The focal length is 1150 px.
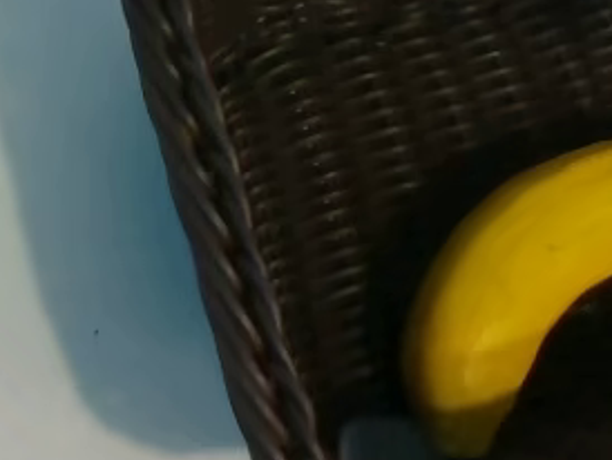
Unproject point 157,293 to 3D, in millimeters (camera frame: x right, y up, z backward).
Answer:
(-43, -18, -338)

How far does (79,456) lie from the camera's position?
1.062ft

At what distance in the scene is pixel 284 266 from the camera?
13.26 inches

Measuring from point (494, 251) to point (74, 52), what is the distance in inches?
5.32

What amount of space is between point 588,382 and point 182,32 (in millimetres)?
170

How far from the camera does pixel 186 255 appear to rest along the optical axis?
0.342 metres

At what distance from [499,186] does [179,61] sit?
12.9cm

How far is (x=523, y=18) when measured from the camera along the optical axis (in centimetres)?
36.9

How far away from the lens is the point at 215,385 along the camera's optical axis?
339mm

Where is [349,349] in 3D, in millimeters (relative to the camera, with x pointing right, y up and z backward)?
(12, -34, -339)

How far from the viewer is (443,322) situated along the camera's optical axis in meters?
0.328

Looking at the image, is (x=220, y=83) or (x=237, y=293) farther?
(x=220, y=83)

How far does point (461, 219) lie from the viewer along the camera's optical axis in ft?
1.160

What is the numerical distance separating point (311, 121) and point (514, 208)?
2.48 inches

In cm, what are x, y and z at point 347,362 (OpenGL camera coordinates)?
(1.1, -3.7, -33.8)

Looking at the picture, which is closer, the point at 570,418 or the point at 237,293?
the point at 237,293

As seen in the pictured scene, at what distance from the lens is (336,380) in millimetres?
337

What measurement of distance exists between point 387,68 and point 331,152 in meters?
0.033

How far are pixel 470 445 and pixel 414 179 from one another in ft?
0.253

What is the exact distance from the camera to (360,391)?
338mm

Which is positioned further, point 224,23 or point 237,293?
point 224,23
